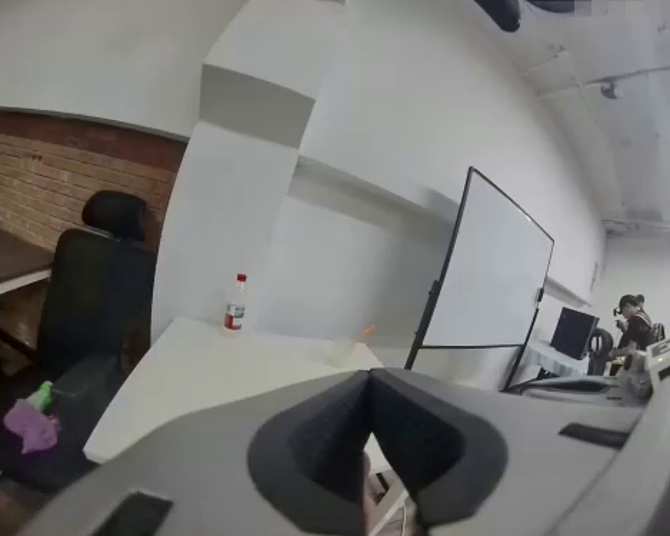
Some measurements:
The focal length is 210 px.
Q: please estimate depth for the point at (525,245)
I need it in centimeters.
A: The point at (525,245) sits 103.6 cm from the camera.
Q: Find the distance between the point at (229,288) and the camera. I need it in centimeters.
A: In camera coordinates, the point at (229,288) has a depth of 72.7 cm.
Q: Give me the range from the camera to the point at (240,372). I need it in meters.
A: The camera sees the point at (240,372) at a depth of 0.526 m.
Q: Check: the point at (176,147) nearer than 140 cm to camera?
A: yes
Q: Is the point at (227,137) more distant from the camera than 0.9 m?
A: no
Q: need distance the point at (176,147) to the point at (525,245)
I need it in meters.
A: The estimated distance from the point at (525,245) to the point at (176,147) is 1.881 m.
